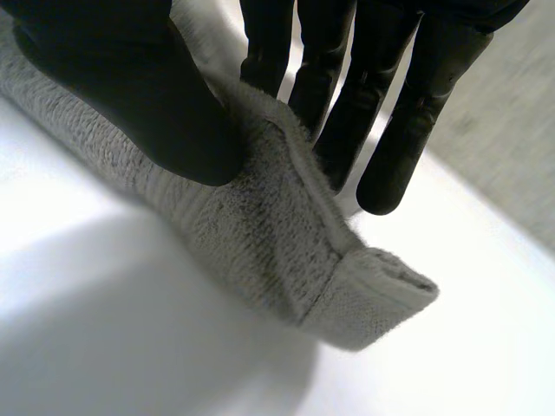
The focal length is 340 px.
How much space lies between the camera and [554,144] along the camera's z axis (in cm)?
51.9
